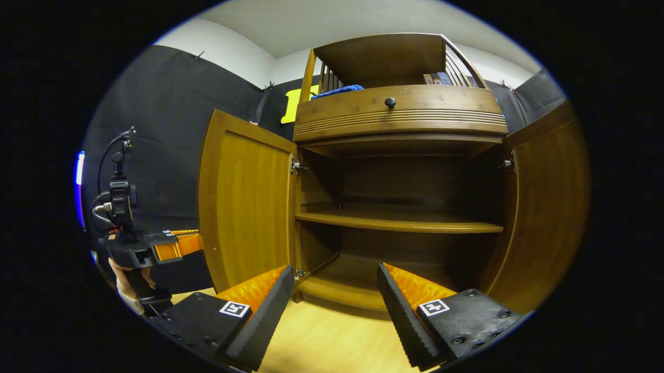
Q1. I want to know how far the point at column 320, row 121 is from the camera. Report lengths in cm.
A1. 44.6

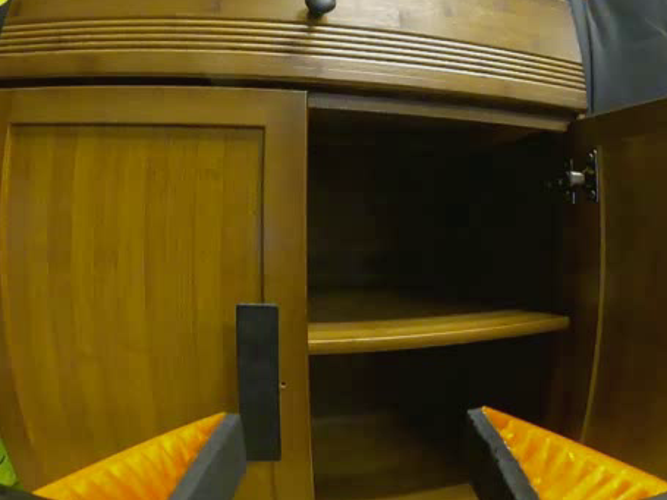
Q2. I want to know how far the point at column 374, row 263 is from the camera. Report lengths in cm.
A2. 75.5

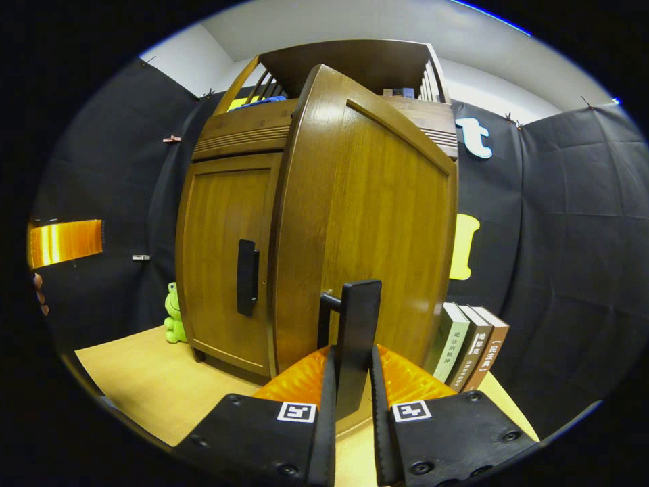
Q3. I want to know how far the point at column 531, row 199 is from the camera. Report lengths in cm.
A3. 69.4

